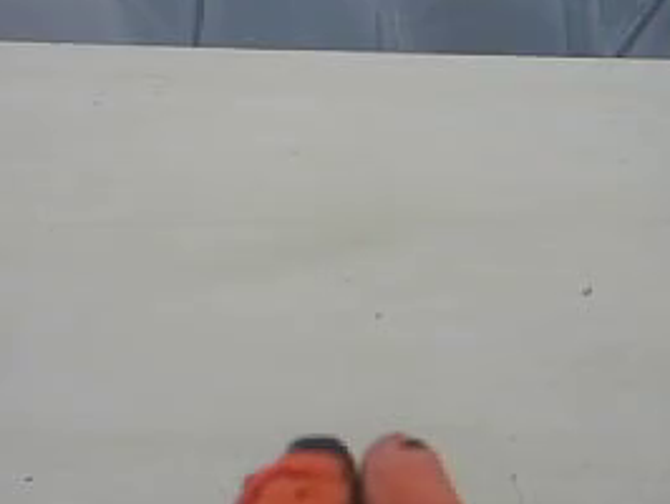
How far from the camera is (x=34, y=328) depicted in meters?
0.475

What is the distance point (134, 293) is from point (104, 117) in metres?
0.161

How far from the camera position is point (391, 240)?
1.728 ft

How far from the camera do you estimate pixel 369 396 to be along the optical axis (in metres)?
0.440

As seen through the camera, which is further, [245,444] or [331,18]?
[331,18]

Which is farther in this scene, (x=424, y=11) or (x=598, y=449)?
(x=424, y=11)

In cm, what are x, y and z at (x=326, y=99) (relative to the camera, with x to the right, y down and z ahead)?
(-0.5, -7.9, 64.2)

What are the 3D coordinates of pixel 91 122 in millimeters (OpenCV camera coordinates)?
(-122, -65, 620)

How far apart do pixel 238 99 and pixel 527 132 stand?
151mm

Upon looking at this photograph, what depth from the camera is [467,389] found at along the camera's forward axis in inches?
17.45

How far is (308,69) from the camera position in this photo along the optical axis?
675mm

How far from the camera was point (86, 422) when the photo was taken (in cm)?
43.0

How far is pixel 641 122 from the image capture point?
618mm

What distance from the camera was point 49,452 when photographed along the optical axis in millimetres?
417

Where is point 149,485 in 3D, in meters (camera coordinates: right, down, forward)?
(-0.060, 0.075, 0.405)

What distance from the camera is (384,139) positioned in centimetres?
60.4

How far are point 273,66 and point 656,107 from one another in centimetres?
20.6

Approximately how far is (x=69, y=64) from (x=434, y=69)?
201 mm

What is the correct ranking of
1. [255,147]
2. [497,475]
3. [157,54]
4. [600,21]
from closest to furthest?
[497,475], [255,147], [157,54], [600,21]

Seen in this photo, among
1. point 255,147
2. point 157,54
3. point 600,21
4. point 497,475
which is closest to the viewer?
point 497,475

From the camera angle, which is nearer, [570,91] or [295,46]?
[570,91]

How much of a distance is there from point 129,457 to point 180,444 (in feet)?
0.056

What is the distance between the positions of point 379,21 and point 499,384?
0.429 metres
